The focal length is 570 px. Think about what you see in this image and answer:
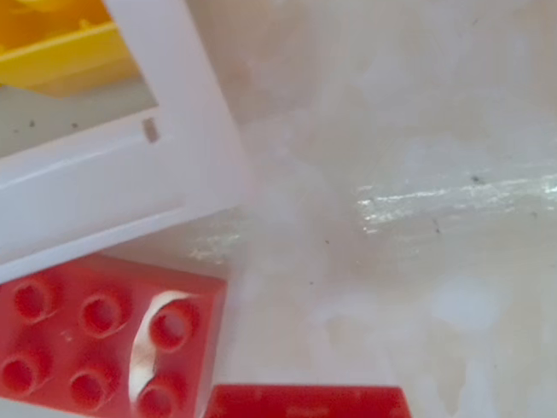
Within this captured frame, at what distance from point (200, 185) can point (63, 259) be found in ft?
0.108

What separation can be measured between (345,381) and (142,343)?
53mm

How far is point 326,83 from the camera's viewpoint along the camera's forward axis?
0.479 ft

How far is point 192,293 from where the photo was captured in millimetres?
132

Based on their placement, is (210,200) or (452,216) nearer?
(210,200)

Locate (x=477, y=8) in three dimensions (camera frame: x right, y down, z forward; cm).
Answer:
(5.1, -4.8, 14.3)

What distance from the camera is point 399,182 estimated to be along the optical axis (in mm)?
146

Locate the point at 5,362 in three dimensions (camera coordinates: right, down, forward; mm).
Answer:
(-62, 32, 132)

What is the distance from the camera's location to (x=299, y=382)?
0.151m

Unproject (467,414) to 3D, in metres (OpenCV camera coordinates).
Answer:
(0.050, 0.050, 0.149)

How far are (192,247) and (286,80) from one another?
47mm

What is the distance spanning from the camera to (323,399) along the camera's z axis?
0.290 ft

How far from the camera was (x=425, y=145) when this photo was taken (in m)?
0.145

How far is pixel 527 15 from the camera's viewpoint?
0.467ft

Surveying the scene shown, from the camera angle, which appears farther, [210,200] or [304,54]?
[304,54]

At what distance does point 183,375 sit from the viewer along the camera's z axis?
0.437ft

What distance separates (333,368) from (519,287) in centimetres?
5.2

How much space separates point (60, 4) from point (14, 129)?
0.050 metres

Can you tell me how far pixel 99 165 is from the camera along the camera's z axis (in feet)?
0.357

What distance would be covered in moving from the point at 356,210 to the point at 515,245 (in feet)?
0.136
